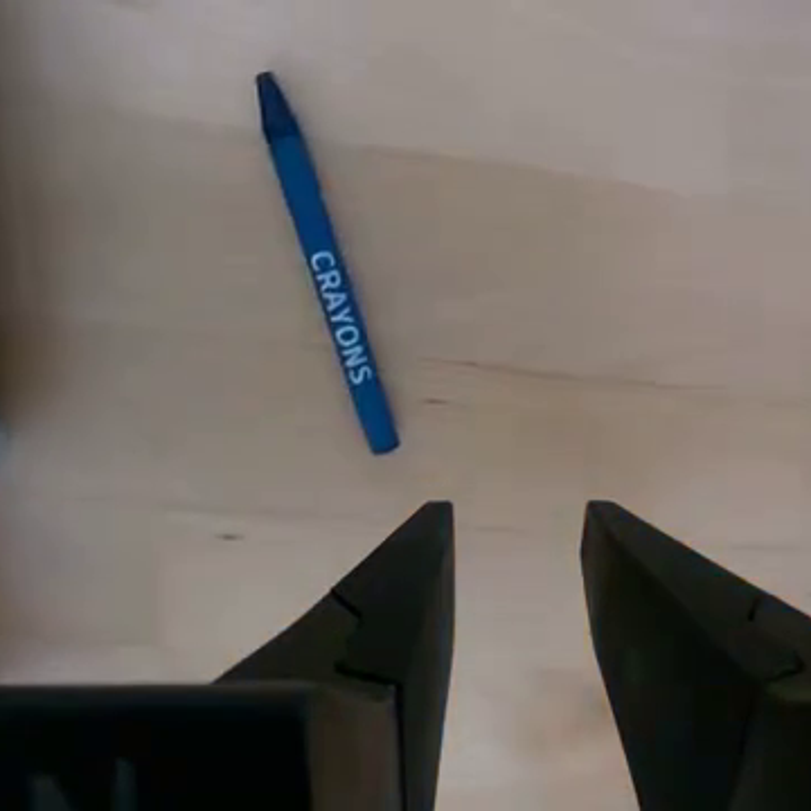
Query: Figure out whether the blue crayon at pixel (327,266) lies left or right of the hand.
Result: left
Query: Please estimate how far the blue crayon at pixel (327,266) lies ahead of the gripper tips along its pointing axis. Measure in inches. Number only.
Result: 2.6
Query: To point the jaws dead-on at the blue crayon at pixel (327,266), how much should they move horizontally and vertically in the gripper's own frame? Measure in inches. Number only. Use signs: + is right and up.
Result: (-1.4, 1.2)
